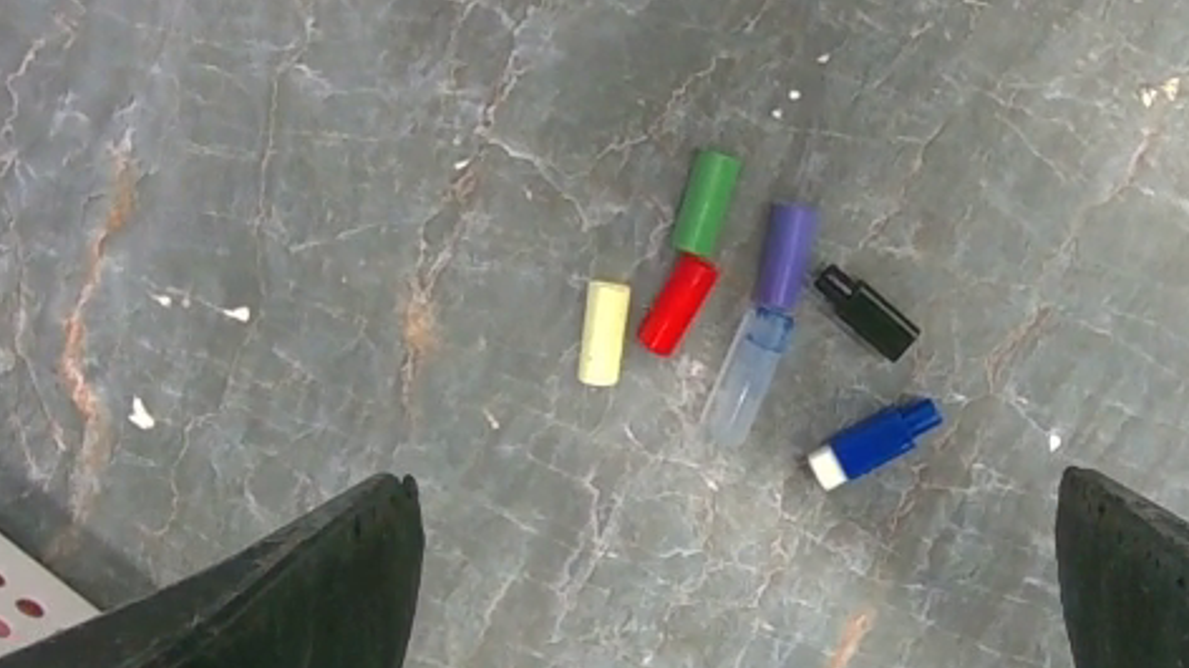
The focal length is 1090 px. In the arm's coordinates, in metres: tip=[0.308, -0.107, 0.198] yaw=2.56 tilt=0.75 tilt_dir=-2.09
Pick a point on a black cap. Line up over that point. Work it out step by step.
Black cap: at (860, 303)
Where the gripper would land: (777, 340)
Offset right in the image ≈ 0.024 m
Offset up in the image ≈ 0.011 m
Image right, in the arm's axes = (cos(yaw), sin(yaw)) = (cos(2.56), sin(2.56)) = (-0.836, 0.549)
Image up, in the arm's axes = (-sin(yaw), cos(yaw)) = (-0.549, -0.836)
Move = offset right × image right + offset up × image up = 0.024 × (-0.836, 0.549) + 0.011 × (-0.549, -0.836) = (-0.026, 0.004) m
New position = tip + move = (0.308, -0.107) + (-0.026, 0.004) = (0.282, -0.103) m
Length of the move = √((-0.026)² + 0.004²) = 0.026 m
Lined up before moving (within 0.02 m)? 0.026 ≥ 0.02, so no
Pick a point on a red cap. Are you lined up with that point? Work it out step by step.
Red cap: at (688, 283)
Where the gripper would land: (777, 340)
Offset right in the image ≈ -0.026 m
Offset up in the image ≈ 0.018 m
Image right, in the arm's axes = (cos(yaw), sin(yaw)) = (cos(2.56), sin(2.56)) = (-0.836, 0.549)
Image up, in the arm's axes = (-sin(yaw), cos(yaw)) = (-0.549, -0.836)
Move = offset right × image right + offset up × image up = -0.026 × (-0.836, 0.549) + 0.018 × (-0.549, -0.836) = (0.012, -0.029) m
New position = tip + move = (0.308, -0.107) + (0.012, -0.029) = (0.320, -0.136) m
Length of the move = √(0.012² + (-0.029)²) = 0.031 m
Lined up (within 0.02 m)? 0.031 ≥ 0.02, so no
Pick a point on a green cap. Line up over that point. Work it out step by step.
Green cap: at (711, 182)
Where the gripper would land: (777, 340)
Offset right in the image ≈ -0.019 m
Offset up in the image ≈ 0.046 m
Image right, in the arm's axes = (cos(yaw), sin(yaw)) = (cos(2.56), sin(2.56)) = (-0.836, 0.549)
Image up, in the arm's axes = (-sin(yaw), cos(yaw)) = (-0.549, -0.836)
Move = offset right × image right + offset up × image up = -0.019 × (-0.836, 0.549) + 0.046 × (-0.549, -0.836) = (-0.009, -0.049) m
New position = tip + move = (0.308, -0.107) + (-0.009, -0.049) = (0.299, -0.156) m
Length of the move = √((-0.009)² + (-0.049)²) = 0.050 m
Lined up before moving (within 0.02 m)? 0.050 ≥ 0.02, so no
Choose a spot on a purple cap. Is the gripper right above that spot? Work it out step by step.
Purple cap: at (794, 220)
Where the gripper would land: (777, 340)
Offset right in the image ≈ 0.005 m
Offset up in the image ≈ 0.036 m
Image right, in the arm's axes = (cos(yaw), sin(yaw)) = (cos(2.56), sin(2.56)) = (-0.836, 0.549)
Image up, in the arm's axes = (-sin(yaw), cos(yaw)) = (-0.549, -0.836)
Move = offset right × image right + offset up × image up = 0.005 × (-0.836, 0.549) + 0.036 × (-0.549, -0.836) = (-0.024, -0.027) m
New position = tip + move = (0.308, -0.107) + (-0.024, -0.027) = (0.284, -0.134) m
Length of the move = √((-0.024)² + (-0.027)²) = 0.036 m
Lined up (within 0.02 m)? 0.036 ≥ 0.02, so no
